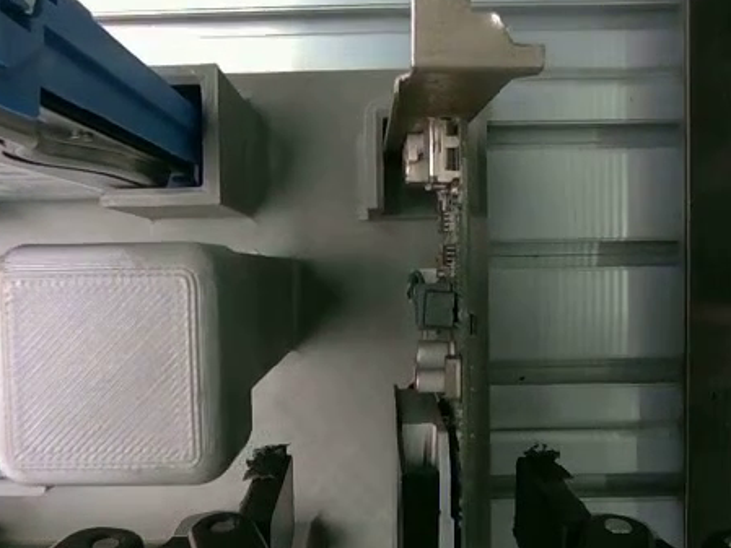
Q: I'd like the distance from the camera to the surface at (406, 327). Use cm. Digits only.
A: 21.3
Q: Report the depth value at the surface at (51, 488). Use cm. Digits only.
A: 21.4
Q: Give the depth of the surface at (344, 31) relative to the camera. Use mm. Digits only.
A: 215
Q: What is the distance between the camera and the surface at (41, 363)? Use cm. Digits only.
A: 7.2
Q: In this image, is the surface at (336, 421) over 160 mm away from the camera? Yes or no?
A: yes
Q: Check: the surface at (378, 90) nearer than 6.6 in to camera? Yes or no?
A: no
